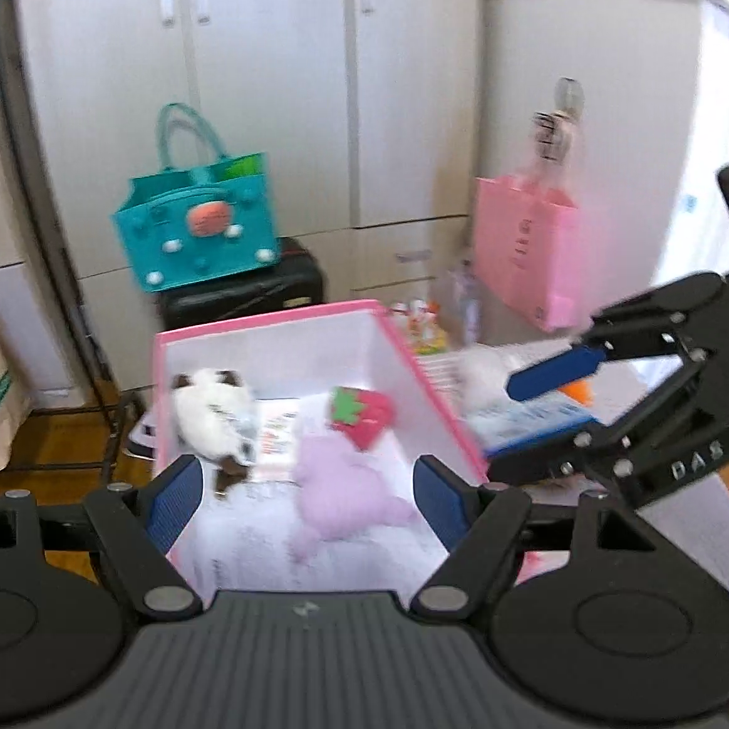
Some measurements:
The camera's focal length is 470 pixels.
Relative position in the image: is the red strawberry plush near (361, 412) right or left of the round white plush panda?
Answer:
right
Given a maximum jaw aperture of 3 centimeters, is the red strawberry plush near (361, 412) too wide to be grasped between the jaws? Answer yes or no.
Answer:
yes
The purple plush near (344, 497) is where the round white plush panda has to end up. Which way does it move, left or right?
Answer:
right
